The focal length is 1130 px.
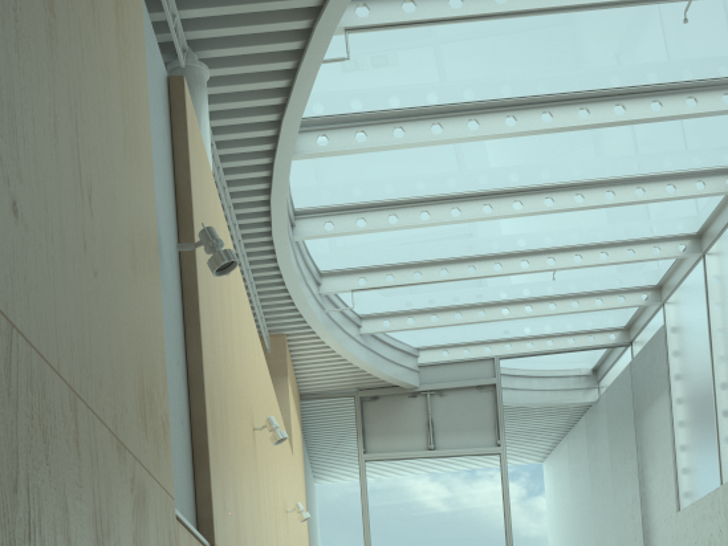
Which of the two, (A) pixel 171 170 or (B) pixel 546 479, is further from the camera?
(B) pixel 546 479

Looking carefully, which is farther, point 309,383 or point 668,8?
point 309,383

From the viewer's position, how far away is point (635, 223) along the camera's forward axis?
12.7 m

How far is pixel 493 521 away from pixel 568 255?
4210 millimetres

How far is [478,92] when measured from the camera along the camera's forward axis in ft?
31.8

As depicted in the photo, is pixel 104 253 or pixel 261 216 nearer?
pixel 104 253

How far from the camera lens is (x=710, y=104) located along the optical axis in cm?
999

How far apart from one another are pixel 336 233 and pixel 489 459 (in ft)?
18.4

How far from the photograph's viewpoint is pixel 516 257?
519 inches

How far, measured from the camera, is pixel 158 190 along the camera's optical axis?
488cm

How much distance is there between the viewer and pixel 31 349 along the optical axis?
2.31m

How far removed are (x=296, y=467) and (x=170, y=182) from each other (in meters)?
8.34

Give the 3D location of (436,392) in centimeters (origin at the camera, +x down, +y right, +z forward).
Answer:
(160, 100, 1622)

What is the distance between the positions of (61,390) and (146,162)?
1.73 metres

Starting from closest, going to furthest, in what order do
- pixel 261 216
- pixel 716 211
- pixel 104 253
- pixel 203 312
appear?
pixel 104 253 → pixel 203 312 → pixel 261 216 → pixel 716 211

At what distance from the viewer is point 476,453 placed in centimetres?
1582

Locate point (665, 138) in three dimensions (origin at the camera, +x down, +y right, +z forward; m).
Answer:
(-1.15, 2.69, 10.88)

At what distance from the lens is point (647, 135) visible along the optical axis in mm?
10792

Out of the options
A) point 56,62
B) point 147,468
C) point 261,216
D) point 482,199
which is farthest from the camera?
point 482,199

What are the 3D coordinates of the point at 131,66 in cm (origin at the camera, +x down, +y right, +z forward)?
(-60, -72, 406)

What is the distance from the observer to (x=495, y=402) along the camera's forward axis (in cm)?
1618

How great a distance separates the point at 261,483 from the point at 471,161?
419 centimetres

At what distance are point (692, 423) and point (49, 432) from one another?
474 inches
